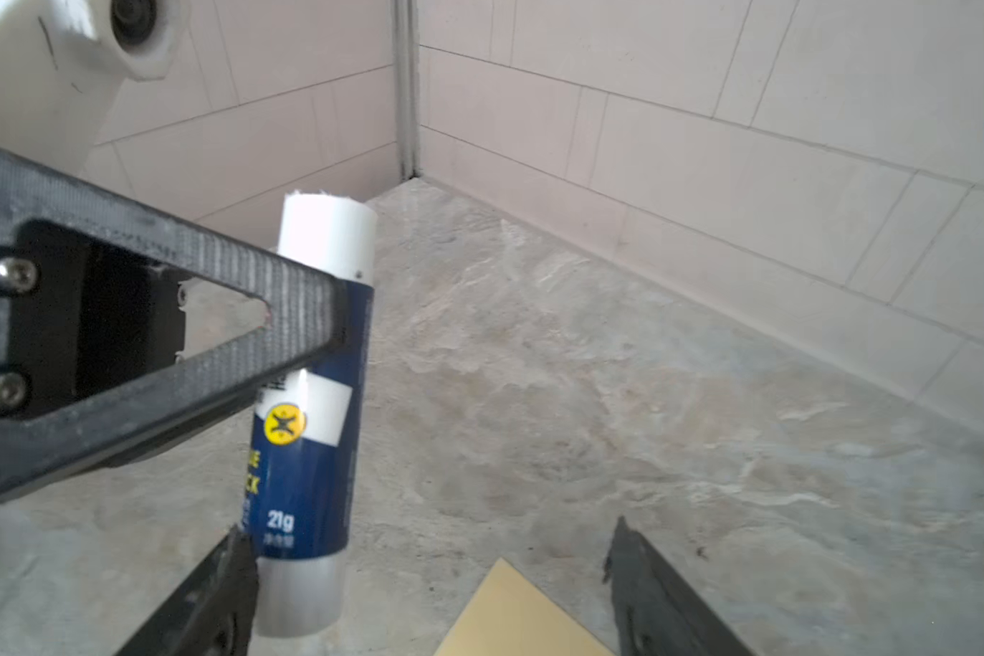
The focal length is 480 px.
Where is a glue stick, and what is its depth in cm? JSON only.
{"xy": [307, 456], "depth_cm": 10.4}
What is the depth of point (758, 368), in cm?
51.4
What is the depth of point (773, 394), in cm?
49.0
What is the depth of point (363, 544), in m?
0.378
